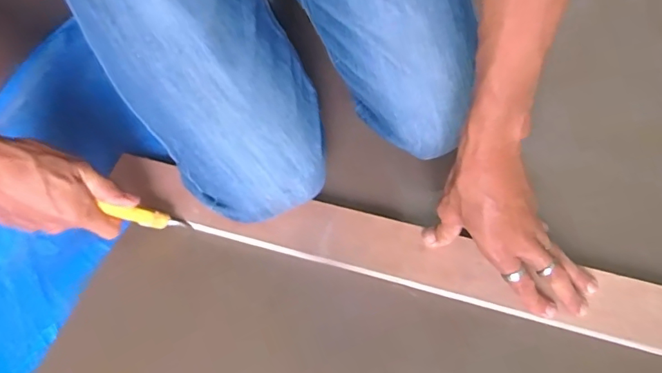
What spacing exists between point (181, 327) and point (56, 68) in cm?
33.8

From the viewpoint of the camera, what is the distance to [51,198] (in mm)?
439

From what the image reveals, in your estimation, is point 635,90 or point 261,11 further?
point 635,90

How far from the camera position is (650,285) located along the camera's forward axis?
0.406 m

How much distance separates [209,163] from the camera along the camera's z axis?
42.4 cm

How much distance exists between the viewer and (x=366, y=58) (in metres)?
0.435

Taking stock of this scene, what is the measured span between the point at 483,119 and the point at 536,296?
17.1 cm

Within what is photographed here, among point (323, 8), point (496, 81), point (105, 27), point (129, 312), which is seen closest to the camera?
point (496, 81)

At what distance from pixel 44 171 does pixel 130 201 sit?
0.075 meters

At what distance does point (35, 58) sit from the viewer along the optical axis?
0.606 meters

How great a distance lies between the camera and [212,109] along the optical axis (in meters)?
0.400

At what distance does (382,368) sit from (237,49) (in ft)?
1.033

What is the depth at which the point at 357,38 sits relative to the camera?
16.89 inches

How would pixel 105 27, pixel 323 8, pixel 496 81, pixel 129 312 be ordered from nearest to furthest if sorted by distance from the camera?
pixel 496 81 → pixel 105 27 → pixel 323 8 → pixel 129 312

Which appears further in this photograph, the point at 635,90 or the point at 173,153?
the point at 635,90

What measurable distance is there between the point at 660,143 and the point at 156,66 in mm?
489

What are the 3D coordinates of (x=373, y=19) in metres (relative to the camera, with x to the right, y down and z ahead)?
(0.038, -0.142, 0.416)

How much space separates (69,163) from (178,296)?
16.5cm

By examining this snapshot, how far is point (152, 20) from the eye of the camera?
14.94 inches

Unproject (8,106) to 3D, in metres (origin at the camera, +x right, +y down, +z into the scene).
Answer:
(-0.351, -0.087, 0.578)

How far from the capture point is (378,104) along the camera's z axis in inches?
18.04

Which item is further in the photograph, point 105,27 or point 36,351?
point 36,351

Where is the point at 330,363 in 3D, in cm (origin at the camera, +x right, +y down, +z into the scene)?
(0.0, 17.5, 48.1)
